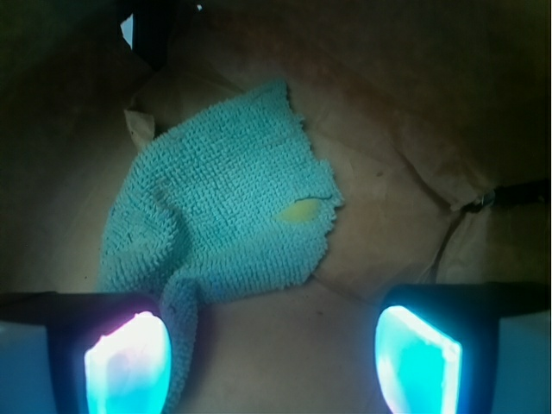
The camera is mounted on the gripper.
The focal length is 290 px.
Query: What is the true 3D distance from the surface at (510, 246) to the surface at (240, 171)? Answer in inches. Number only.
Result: 4.1
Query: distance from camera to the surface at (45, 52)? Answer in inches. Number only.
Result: 3.6
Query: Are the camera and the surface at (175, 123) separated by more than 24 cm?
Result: No
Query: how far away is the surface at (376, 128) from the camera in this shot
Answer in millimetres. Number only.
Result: 124
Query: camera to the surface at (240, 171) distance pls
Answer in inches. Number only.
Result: 4.6
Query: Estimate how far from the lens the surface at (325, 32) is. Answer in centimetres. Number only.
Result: 10.3
